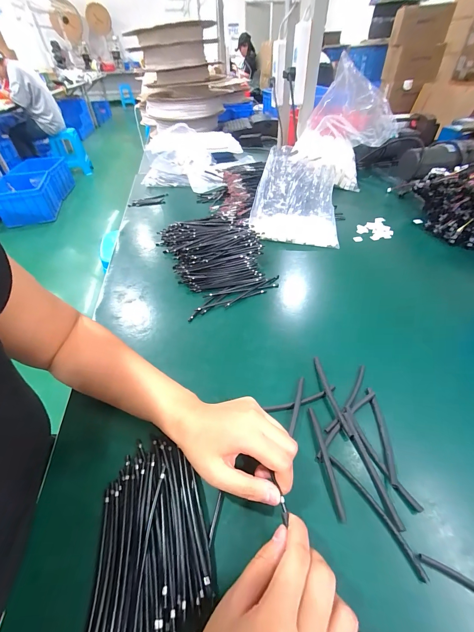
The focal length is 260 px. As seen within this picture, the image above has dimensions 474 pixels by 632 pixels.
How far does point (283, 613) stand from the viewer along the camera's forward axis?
164 millimetres

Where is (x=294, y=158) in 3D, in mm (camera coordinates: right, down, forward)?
(156, -427, 713)

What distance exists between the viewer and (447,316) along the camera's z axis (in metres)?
0.585

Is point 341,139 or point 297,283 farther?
point 341,139

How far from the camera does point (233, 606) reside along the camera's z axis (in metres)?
0.183

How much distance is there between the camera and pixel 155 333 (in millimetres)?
447

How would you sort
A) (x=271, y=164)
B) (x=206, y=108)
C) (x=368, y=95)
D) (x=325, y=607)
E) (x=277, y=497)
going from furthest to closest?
(x=206, y=108) → (x=368, y=95) → (x=271, y=164) → (x=277, y=497) → (x=325, y=607)

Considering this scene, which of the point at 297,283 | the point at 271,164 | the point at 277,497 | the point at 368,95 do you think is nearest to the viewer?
the point at 277,497

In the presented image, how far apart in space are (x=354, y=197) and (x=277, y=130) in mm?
653

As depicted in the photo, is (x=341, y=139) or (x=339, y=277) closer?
(x=339, y=277)

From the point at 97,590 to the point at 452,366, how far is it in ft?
2.256

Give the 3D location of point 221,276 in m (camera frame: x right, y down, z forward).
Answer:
(-0.030, -0.079, 0.519)

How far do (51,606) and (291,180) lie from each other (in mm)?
777

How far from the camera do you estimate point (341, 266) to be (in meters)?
0.606

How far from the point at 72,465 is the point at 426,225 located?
0.839 metres

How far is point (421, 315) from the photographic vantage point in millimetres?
604

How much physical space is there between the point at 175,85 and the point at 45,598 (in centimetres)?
180.2

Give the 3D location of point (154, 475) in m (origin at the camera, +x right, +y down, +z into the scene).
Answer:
(-0.086, 0.165, 0.274)

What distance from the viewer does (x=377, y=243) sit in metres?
0.634

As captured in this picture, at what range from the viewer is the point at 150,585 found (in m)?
0.223

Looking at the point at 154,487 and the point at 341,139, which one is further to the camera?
the point at 341,139

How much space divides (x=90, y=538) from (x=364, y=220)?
2.575ft

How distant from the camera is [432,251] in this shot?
0.624 m
